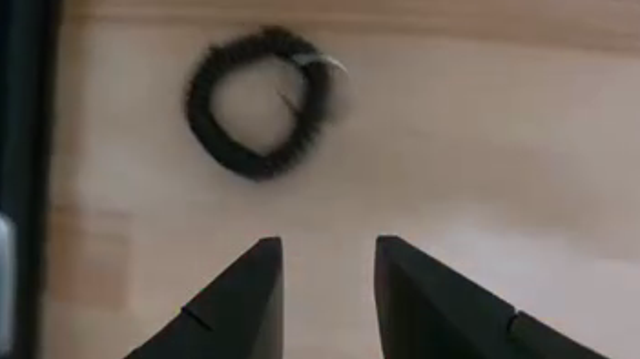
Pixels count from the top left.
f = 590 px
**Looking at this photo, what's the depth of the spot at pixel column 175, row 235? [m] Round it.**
0.22 m.

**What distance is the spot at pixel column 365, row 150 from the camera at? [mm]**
206 mm.

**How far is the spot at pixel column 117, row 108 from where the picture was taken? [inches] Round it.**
8 in.

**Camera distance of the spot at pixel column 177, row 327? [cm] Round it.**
7 cm.

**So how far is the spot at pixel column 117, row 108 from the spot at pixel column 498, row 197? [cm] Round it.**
14 cm.

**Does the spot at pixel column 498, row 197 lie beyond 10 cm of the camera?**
Yes.

